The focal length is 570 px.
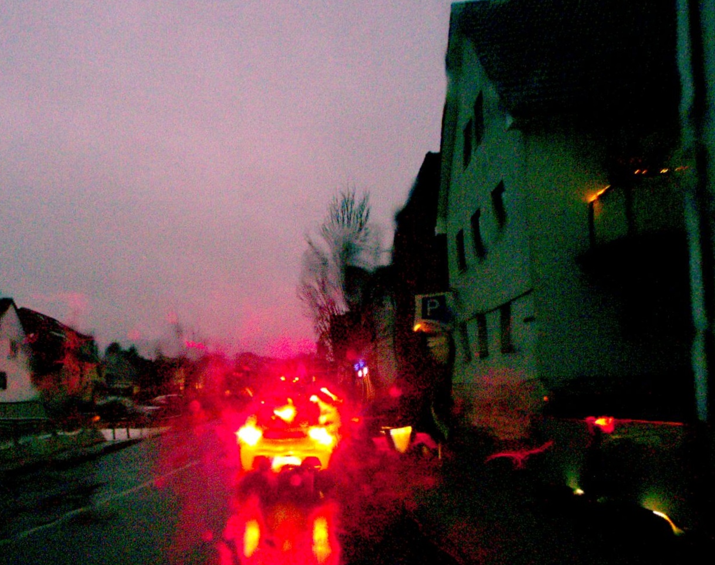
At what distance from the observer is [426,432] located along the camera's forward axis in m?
13.2

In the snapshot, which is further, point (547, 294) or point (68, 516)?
point (547, 294)

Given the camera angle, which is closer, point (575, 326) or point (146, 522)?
point (146, 522)

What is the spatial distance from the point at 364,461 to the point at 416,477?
2851mm

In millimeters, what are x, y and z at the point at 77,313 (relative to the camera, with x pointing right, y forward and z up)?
(-14841, 28543, -1490)

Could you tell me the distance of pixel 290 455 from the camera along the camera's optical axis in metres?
9.24

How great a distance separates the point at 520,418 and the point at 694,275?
655cm

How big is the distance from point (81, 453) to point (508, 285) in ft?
39.2

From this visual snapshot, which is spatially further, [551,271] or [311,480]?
[551,271]

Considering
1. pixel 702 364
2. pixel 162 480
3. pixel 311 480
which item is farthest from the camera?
pixel 162 480

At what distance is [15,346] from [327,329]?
30856mm

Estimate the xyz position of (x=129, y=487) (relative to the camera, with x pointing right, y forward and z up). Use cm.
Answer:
(-398, 905, -349)

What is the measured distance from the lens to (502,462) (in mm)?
11194

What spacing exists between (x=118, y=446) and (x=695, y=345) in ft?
50.2

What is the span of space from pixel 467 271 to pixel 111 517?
13804mm

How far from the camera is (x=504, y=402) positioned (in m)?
15.1

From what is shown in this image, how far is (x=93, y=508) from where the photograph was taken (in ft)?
23.9

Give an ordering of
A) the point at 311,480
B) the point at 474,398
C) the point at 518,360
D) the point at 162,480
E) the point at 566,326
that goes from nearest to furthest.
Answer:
the point at 311,480
the point at 162,480
the point at 566,326
the point at 518,360
the point at 474,398

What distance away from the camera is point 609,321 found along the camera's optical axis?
12938mm

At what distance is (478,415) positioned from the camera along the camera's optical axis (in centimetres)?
1748

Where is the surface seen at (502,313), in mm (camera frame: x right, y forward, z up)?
(3584, 15353, -888)

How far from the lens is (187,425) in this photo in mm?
27258

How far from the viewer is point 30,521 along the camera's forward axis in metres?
6.32
